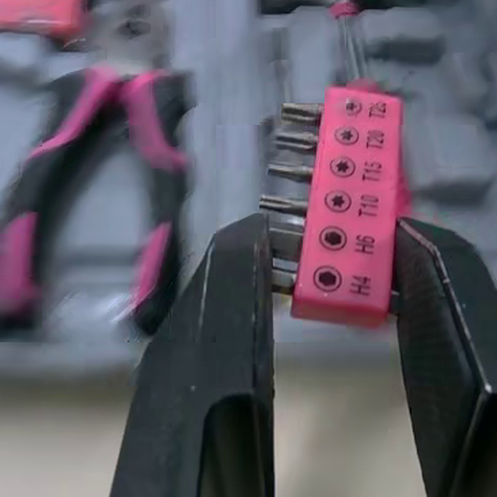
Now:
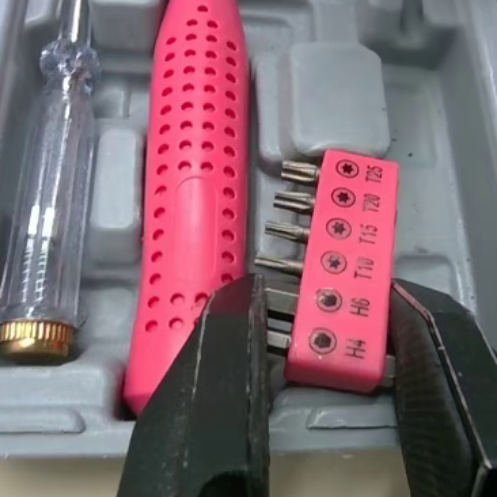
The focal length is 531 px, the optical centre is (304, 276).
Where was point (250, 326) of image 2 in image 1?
on the gripper
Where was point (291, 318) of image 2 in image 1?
moved
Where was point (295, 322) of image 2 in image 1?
moved
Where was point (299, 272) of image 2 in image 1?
moved
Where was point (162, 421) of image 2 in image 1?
on the gripper
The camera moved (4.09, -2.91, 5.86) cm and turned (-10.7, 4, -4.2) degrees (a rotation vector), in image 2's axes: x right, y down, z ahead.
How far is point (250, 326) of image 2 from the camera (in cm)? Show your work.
Same point in image 1: it moves with the camera, so can't triangulate
Depth by eye: about 7.2 cm
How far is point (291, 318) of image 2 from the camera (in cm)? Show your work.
Same point in image 1: it moved, so can't triangulate
Depth by eye: about 9.4 cm
